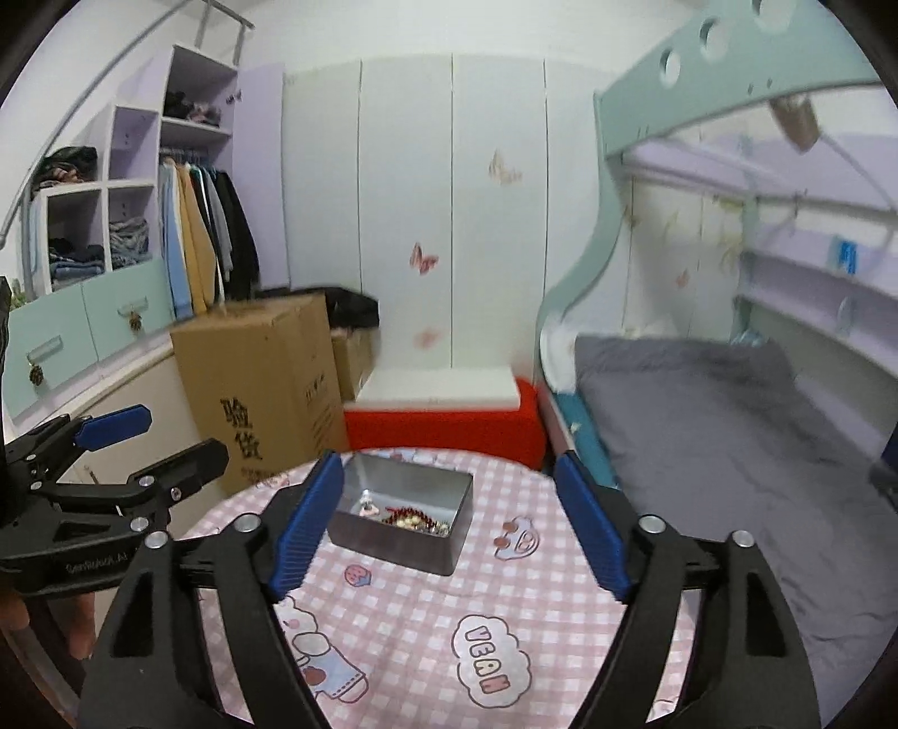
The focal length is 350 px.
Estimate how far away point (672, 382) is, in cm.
102.1
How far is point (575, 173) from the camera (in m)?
1.206
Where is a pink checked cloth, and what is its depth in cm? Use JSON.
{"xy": [503, 644], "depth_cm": 22.3}
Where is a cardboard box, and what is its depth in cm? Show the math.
Pixel: (353, 347)
Edges: (353, 330), (353, 400)
Span in pixels = 400 - 330 = 70 px
True span ≈ 26.7 cm
Distance from the camera = focal length · true span / span in pixels = 350 · 26.7 / 70 = 133.5 cm
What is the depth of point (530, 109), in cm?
111.1
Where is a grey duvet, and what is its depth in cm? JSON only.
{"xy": [712, 439], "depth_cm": 73.5}
